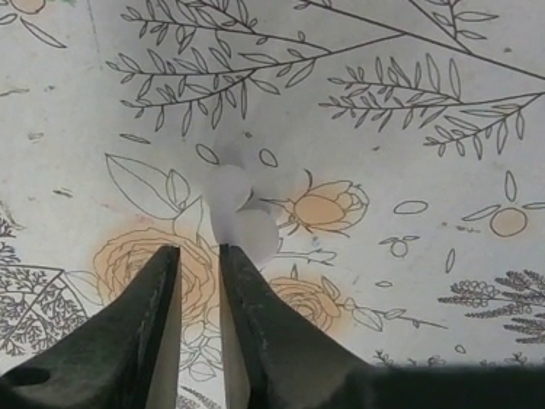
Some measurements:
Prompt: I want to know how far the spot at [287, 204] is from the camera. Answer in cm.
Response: Around 17 cm

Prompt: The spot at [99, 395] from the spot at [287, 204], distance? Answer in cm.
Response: Around 11 cm

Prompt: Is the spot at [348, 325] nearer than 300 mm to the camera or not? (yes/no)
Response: Yes

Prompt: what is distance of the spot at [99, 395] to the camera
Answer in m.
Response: Around 0.06 m

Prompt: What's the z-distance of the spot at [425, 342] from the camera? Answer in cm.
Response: Around 20 cm

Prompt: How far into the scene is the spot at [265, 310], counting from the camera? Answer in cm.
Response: Around 10 cm

